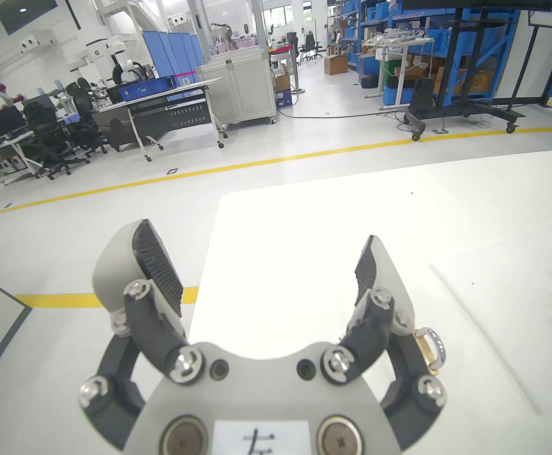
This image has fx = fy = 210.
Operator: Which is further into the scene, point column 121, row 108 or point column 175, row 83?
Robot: point column 121, row 108
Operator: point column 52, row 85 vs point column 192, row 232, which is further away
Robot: point column 52, row 85
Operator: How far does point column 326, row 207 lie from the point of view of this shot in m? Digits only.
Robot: 0.42
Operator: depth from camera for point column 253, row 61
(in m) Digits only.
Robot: 2.66
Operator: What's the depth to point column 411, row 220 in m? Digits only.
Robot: 0.36
